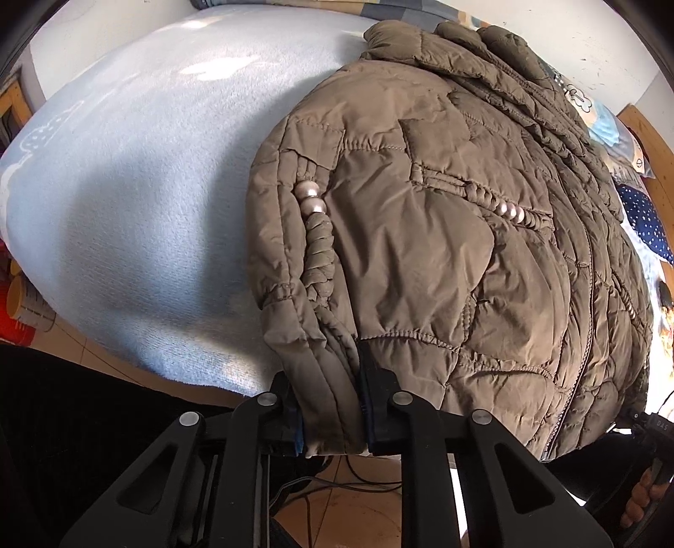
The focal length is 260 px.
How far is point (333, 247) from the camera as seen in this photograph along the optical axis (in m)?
0.112

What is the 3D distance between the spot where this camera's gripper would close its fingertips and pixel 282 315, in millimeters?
49

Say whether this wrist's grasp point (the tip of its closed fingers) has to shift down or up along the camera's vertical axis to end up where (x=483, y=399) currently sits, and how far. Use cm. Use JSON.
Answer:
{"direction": "down", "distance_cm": 2.3}

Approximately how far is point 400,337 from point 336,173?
8.1cm

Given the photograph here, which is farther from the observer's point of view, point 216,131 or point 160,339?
point 216,131

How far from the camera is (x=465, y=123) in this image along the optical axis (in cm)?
15.1

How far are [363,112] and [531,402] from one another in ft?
0.632

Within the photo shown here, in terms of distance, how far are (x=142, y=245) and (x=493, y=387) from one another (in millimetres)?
209

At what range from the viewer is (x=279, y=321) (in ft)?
0.298

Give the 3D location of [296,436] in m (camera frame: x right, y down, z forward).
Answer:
(-0.011, 0.044, 0.064)

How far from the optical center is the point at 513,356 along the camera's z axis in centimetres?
10.8

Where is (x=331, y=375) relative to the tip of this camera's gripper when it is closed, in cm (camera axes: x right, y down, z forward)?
(-0.1, -0.3, -4.6)

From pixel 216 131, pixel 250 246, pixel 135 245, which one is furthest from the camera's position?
pixel 216 131

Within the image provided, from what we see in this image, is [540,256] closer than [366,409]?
No

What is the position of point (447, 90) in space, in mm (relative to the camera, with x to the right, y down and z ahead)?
(110, -187, 184)

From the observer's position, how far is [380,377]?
0.275 ft

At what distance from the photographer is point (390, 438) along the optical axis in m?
0.061

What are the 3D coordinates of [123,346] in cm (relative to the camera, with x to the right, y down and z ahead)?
(-13.4, 4.1, 12.0)

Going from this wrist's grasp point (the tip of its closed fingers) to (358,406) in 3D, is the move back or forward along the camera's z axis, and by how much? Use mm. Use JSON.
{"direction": "back", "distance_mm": 49}

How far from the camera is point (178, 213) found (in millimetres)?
130

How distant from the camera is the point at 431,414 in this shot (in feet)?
0.210

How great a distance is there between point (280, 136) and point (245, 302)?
0.287ft

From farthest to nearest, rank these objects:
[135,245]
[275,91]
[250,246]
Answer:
[275,91] → [135,245] → [250,246]

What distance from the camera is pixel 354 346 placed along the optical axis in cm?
9.7

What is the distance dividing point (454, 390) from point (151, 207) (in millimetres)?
198
